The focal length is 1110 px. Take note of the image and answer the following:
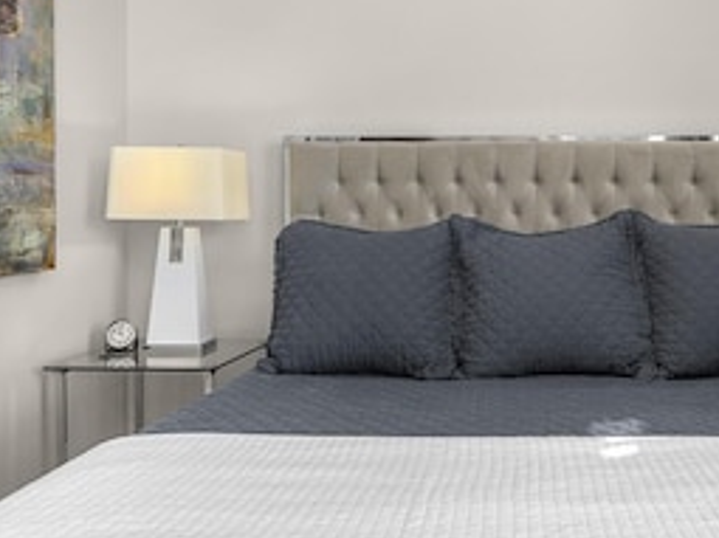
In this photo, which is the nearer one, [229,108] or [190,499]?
[190,499]

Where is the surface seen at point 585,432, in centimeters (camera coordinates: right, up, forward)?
(48, -35, 234)

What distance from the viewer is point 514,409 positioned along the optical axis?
261 centimetres

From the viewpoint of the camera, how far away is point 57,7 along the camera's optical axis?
374 cm

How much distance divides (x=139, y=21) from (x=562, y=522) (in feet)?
10.2

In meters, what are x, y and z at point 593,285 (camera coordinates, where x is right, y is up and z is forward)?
(0.67, -0.05, 3.12)

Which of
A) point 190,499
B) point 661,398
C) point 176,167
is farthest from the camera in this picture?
point 176,167

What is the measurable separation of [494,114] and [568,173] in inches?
15.0

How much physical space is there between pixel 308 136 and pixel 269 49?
1.18 ft

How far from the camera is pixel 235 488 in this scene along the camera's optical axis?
6.25 ft

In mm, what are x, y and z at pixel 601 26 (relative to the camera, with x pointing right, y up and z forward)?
(889, 893, 3967)

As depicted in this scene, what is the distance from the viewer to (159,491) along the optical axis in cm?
190

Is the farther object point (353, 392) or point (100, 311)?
point (100, 311)

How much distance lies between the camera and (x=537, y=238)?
10.8ft

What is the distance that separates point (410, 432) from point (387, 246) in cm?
100

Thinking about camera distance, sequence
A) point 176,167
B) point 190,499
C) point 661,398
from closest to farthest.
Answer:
point 190,499
point 661,398
point 176,167

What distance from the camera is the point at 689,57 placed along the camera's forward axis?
3.92 m

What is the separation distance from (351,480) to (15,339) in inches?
73.6

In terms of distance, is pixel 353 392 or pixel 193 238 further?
pixel 193 238

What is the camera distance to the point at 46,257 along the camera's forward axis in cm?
362

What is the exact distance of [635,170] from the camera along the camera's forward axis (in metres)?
3.81

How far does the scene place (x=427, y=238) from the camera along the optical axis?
11.0ft

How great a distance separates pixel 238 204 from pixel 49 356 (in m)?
0.75
